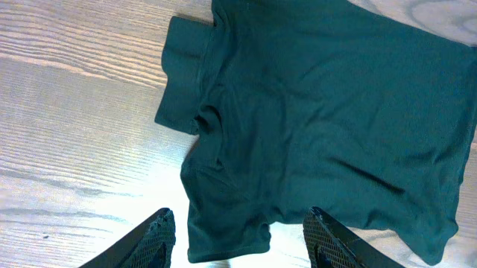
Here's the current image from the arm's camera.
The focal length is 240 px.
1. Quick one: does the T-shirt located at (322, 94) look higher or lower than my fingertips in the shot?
Higher
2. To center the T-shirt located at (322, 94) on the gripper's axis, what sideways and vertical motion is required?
15.2 cm to the right, 5.8 cm down
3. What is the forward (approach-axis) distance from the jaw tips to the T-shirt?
Around 36.3 cm
